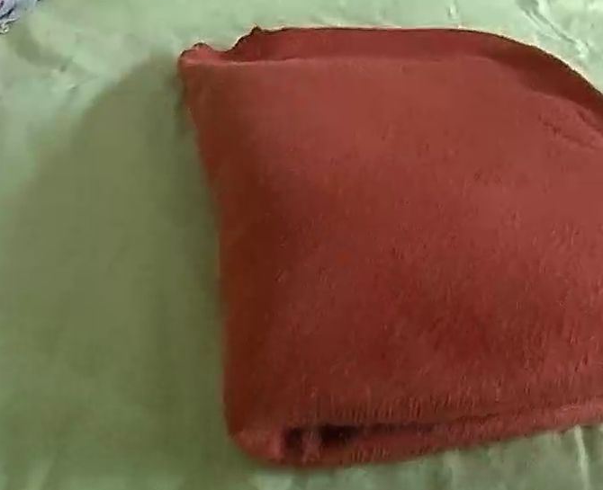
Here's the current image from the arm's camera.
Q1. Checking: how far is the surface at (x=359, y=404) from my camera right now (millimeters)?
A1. Seen from the camera, the surface at (x=359, y=404) lies at a depth of 141 mm.

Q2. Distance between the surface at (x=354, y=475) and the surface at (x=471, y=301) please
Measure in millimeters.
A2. In the real scene, the surface at (x=354, y=475) and the surface at (x=471, y=301) are separated by 62 mm, point to point.

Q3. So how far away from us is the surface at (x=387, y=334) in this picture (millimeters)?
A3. Looking through the camera, the surface at (x=387, y=334) is about 154 mm away.

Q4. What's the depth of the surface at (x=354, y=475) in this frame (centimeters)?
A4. The camera sees the surface at (x=354, y=475) at a depth of 14.8 cm.

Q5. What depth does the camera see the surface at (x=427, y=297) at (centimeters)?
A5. The camera is separated from the surface at (x=427, y=297) by 16.4 cm.

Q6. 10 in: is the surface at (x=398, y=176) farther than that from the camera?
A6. no

